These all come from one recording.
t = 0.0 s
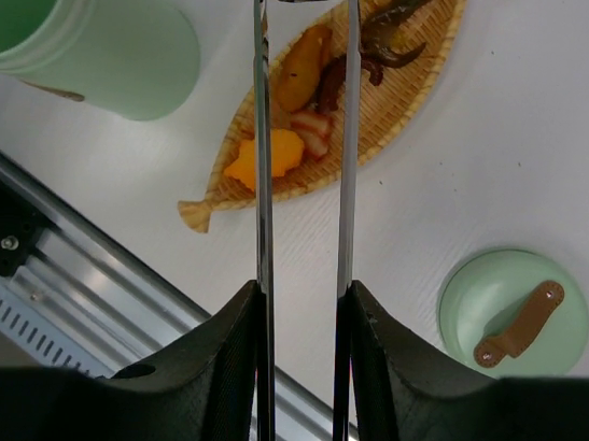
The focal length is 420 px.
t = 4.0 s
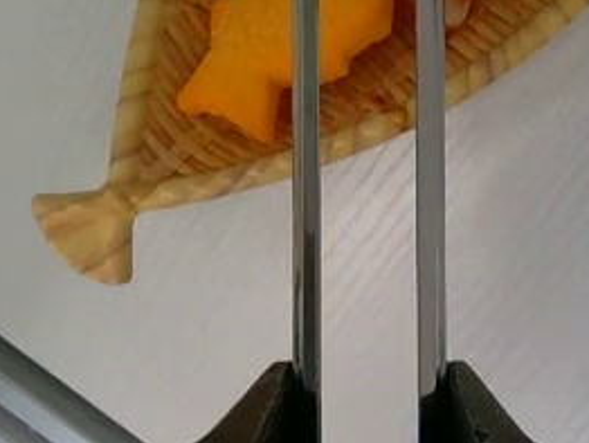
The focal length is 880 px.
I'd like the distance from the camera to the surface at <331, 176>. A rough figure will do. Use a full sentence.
From the viewpoint of this photo, the surface at <331, 176> is 26 centimeters away.
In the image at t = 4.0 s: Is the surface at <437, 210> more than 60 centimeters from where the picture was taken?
no
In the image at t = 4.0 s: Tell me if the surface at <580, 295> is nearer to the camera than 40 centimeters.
yes
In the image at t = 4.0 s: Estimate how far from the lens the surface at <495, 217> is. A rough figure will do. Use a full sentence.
The estimated depth of the surface at <495, 217> from the camera is 25 centimeters.
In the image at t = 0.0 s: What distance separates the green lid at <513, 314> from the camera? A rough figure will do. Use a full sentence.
In camera coordinates, the green lid at <513, 314> has a depth of 30 centimeters.
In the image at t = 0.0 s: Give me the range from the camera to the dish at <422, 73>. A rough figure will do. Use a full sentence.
The dish at <422, 73> has a depth from the camera of 31 centimeters.
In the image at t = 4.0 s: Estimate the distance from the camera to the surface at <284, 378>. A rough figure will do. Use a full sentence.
The range from the camera to the surface at <284, 378> is 13 centimeters.
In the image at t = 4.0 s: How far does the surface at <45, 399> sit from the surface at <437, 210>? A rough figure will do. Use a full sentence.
The 3D distance between the surface at <437, 210> and the surface at <45, 399> comes to 15 centimeters.
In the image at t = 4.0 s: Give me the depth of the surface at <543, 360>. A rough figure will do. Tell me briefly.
The camera depth at the surface at <543, 360> is 25 centimeters.
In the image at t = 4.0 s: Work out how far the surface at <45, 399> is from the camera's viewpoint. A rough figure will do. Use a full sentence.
The range from the camera to the surface at <45, 399> is 31 centimeters.
